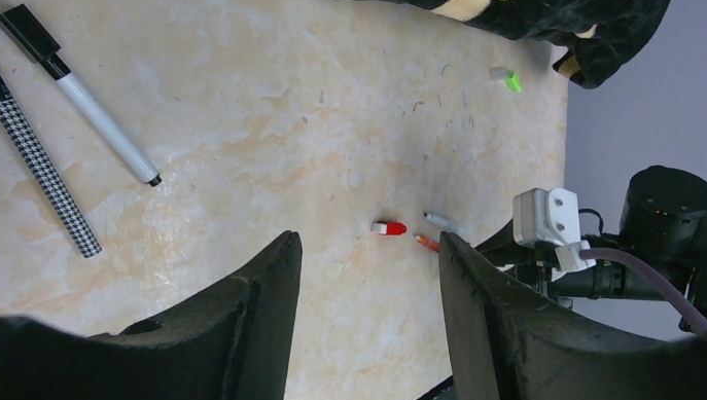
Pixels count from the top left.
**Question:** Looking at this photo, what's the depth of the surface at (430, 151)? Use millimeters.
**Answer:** ~470 mm

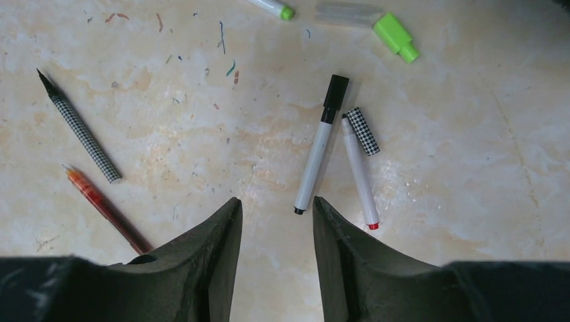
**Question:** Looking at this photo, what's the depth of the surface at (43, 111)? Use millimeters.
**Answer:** ~261 mm

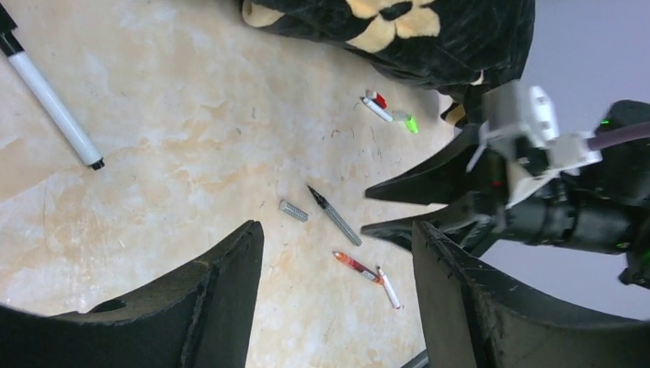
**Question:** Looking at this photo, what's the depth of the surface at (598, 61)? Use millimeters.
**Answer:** ~771 mm

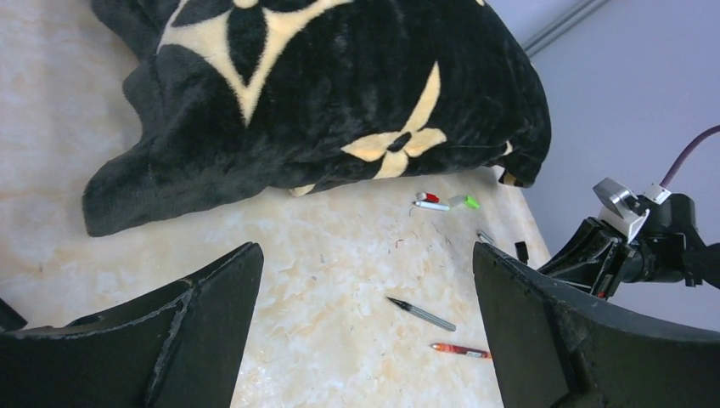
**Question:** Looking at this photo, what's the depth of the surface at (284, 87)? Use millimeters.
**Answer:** ~266 mm

